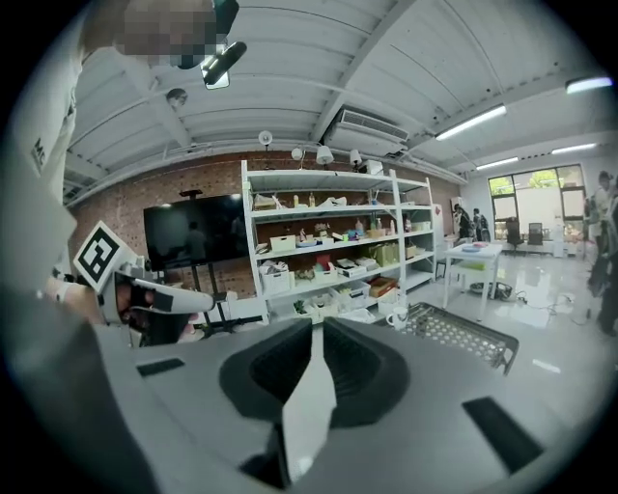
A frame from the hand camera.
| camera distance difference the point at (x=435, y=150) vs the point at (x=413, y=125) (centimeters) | 68 |
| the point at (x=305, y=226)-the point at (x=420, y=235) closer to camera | point at (x=305, y=226) |
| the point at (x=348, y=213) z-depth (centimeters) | 220 |
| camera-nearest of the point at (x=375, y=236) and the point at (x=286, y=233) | point at (x=375, y=236) |
